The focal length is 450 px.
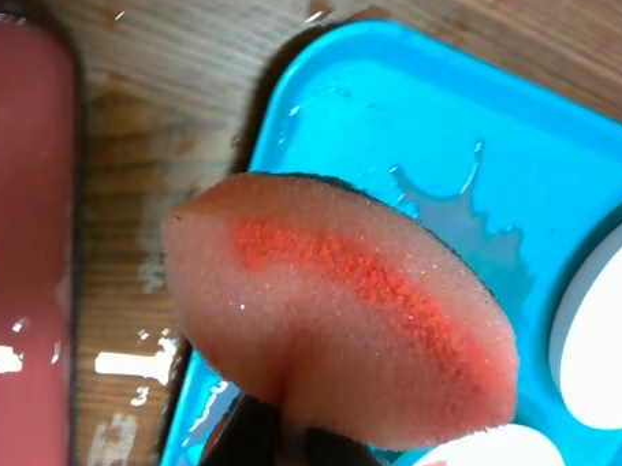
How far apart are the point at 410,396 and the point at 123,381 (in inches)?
7.64

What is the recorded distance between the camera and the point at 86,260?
0.641 feet

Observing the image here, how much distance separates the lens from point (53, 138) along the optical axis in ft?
0.56

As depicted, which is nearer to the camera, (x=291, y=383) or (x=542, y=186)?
(x=291, y=383)

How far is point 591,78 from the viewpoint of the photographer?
9.95 inches

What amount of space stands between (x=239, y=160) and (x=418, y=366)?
0.15 meters

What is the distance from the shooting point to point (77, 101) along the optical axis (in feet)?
0.56

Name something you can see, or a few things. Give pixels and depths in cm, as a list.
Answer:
- wet tray [562,166]: 26.5 cm

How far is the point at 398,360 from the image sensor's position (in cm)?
7.2

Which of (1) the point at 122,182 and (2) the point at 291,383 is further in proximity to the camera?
(1) the point at 122,182

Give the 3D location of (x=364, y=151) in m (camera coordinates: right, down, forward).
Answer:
(0.026, -0.040, 0.219)

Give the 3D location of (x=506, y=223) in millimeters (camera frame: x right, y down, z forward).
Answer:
(114, -6, 266)

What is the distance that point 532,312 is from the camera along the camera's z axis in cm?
30.0

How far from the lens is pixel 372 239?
7.6 centimetres

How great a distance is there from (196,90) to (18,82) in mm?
66

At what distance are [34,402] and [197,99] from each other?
165mm

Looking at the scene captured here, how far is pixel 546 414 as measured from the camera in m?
0.35

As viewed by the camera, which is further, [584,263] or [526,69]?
[584,263]
